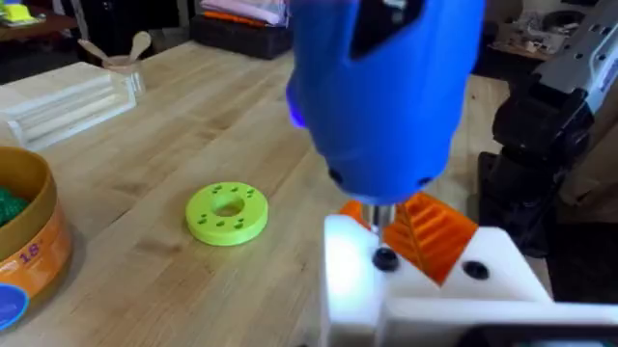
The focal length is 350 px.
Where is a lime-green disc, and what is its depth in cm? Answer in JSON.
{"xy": [228, 213], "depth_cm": 40.3}
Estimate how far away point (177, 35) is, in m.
2.245
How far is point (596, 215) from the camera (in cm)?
126.1
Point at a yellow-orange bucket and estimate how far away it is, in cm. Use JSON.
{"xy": [30, 241], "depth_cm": 26.1}
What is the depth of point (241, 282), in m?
0.335
